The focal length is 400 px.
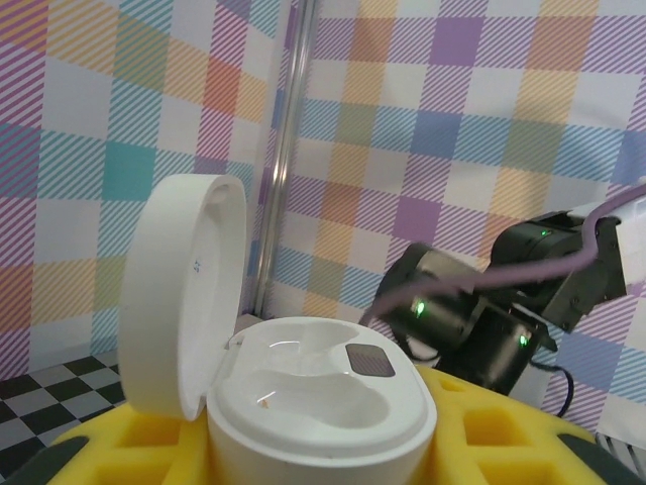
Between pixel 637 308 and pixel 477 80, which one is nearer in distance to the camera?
pixel 637 308

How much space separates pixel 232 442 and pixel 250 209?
878mm

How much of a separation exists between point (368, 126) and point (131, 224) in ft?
1.690

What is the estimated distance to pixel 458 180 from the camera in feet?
2.549

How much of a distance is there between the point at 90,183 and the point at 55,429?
32.4 centimetres

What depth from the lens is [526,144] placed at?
71.8cm

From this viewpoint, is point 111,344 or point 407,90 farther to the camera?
point 407,90

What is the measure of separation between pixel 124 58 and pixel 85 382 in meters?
0.446

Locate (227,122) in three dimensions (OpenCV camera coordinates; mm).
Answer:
(-176, -238, 778)

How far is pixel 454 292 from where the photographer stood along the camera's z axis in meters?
0.284

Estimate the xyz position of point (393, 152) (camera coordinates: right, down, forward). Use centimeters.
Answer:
(16.0, -19.3, 83.5)

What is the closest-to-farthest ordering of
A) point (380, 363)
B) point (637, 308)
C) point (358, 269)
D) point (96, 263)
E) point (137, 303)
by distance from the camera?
point (137, 303)
point (380, 363)
point (96, 263)
point (637, 308)
point (358, 269)

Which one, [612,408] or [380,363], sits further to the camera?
[612,408]

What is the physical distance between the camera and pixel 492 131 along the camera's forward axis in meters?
0.743

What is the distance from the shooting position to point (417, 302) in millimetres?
276

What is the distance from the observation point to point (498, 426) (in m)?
0.068

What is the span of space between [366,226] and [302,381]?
32.16 inches

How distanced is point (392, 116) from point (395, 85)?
6.4 cm

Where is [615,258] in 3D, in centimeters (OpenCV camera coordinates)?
(20.8, 1.0, 27.3)

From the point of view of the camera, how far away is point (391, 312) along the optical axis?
286mm

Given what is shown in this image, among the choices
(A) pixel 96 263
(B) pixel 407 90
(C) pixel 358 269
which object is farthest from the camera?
(C) pixel 358 269

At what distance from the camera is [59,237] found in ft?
1.777

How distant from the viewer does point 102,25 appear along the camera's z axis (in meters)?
0.525
